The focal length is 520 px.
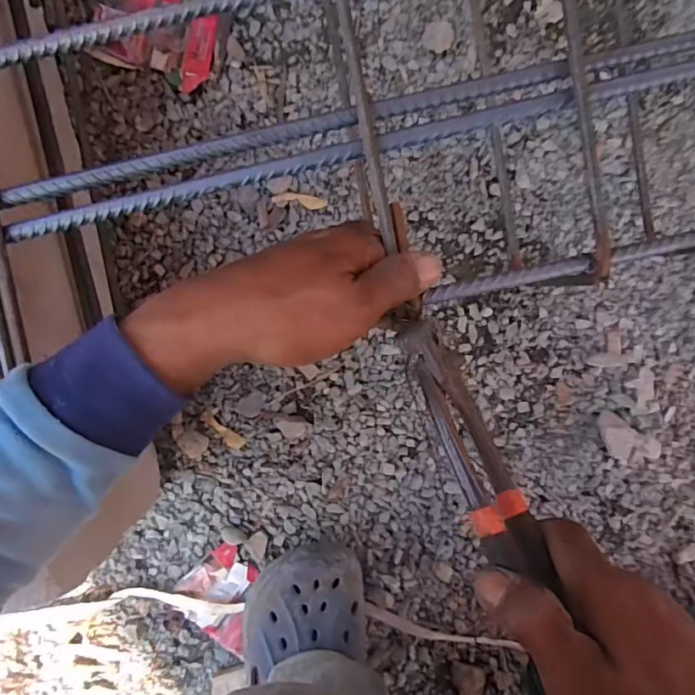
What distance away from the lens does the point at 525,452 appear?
0.487m

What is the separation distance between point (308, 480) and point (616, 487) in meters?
0.286

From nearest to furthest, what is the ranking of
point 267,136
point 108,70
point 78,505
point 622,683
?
point 622,683 < point 78,505 < point 267,136 < point 108,70

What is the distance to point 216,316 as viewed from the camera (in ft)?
0.750

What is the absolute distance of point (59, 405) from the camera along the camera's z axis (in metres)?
0.207

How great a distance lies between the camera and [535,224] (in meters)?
0.482

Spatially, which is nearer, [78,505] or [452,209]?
[78,505]

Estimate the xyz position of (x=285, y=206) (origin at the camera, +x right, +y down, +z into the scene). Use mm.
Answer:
(-56, -127, 474)

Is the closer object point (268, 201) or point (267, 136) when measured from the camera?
point (267, 136)

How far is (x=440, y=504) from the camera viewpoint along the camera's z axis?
494 millimetres

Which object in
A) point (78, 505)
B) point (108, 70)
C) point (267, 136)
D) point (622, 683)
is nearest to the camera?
point (622, 683)

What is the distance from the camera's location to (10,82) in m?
0.372

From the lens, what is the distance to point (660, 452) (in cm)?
48.3

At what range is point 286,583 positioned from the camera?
0.441 m

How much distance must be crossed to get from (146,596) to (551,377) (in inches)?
17.24

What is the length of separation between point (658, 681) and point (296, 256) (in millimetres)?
225

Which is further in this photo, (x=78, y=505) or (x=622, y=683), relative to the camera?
(x=78, y=505)

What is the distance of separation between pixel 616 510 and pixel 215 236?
0.448 meters

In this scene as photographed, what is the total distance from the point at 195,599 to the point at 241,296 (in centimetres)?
37.6

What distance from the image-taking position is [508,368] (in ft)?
1.592

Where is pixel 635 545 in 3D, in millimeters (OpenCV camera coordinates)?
(270, 187, 490)

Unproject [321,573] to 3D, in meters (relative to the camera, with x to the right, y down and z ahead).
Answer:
(-0.022, 0.195, 0.440)

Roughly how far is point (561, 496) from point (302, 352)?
354 millimetres
